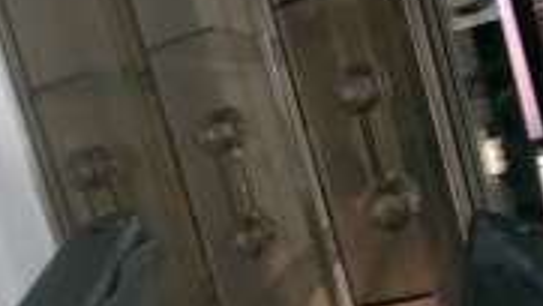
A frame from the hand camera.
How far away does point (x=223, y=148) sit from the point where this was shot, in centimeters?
Approximately 15.2 cm
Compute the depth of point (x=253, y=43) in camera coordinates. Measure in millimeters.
Approximately 149 mm
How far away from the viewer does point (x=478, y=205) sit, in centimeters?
Approximately 13.9 cm
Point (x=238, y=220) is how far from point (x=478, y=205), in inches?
Approximately 2.1 in
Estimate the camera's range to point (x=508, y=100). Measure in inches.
Approximately 78.0 in
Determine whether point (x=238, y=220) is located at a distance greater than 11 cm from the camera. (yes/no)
Yes
